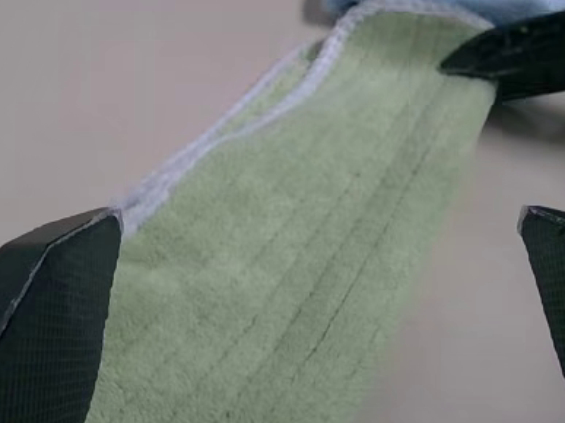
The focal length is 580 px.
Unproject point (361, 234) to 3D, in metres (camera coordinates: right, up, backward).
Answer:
(0.029, -0.008, -0.212)

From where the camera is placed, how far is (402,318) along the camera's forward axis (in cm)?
18.9

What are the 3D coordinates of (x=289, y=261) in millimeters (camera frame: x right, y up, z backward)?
(2, -17, -195)

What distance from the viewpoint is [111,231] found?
0.10 meters

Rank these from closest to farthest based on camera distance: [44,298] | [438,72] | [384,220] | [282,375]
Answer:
[44,298] → [282,375] → [384,220] → [438,72]

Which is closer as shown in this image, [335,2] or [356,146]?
[356,146]

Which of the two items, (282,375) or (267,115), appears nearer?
(282,375)

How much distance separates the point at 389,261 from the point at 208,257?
0.06m

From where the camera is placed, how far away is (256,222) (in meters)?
0.20

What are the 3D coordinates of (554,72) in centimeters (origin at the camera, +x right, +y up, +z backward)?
(13.3, 6.9, -28.0)

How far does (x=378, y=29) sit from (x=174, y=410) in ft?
0.82

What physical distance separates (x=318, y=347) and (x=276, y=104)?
138 mm

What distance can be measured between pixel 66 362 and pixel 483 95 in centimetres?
26.3

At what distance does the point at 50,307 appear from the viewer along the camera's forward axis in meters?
0.07

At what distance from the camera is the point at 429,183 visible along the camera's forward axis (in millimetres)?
240

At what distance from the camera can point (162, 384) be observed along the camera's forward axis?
0.15m

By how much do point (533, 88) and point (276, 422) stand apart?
224 mm

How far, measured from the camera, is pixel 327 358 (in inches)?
6.77

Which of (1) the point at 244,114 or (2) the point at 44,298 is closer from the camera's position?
(2) the point at 44,298

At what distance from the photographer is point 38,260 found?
0.230 feet

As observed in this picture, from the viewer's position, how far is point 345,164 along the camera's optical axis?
0.774ft

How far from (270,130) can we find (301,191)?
1.41 inches

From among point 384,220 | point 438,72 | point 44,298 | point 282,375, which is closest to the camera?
point 44,298
